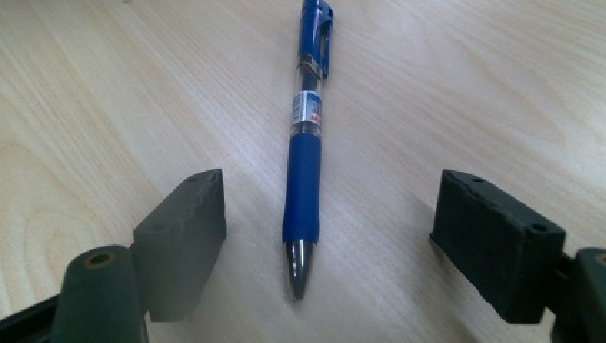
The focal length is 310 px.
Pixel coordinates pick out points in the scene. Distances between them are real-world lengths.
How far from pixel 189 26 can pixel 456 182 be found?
0.15 m

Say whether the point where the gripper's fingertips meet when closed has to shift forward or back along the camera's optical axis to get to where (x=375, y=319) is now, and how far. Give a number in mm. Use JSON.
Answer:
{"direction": "back", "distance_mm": 21}

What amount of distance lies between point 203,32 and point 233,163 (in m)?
0.08

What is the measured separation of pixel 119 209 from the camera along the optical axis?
110mm

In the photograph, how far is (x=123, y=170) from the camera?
0.12m

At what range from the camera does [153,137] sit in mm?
125

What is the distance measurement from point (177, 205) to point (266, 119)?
0.225 feet

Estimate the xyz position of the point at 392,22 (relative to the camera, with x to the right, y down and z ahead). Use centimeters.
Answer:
(4.7, -7.7, 16.0)

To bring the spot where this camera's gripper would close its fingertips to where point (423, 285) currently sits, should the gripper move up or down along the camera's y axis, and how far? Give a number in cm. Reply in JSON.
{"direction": "down", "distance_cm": 2.9}

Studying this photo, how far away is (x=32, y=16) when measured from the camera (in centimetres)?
16.4

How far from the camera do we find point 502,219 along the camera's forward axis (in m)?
0.07

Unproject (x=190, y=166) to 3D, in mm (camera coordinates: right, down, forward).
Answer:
(-42, -2, 118)

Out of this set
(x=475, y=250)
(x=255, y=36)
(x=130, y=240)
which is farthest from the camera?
(x=255, y=36)

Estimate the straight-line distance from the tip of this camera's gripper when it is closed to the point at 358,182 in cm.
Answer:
1.2

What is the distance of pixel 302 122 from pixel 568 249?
3.87 inches

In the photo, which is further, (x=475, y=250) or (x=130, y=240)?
(x=130, y=240)

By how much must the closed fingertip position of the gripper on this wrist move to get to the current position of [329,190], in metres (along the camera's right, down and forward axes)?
(0.001, 0.001, 0.000)

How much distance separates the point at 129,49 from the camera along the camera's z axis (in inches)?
5.95

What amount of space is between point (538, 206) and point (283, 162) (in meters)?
0.09

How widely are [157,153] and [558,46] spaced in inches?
7.53

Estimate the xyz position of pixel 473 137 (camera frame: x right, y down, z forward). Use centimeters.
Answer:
(6.9, -1.3, 12.4)

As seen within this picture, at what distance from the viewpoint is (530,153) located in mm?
120

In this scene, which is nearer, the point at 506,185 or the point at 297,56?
the point at 506,185

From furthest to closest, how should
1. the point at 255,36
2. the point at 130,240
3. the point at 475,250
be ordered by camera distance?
the point at 255,36 > the point at 130,240 > the point at 475,250

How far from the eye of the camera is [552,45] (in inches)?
5.94

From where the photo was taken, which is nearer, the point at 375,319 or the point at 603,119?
the point at 375,319

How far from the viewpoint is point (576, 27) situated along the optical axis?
15.7 centimetres
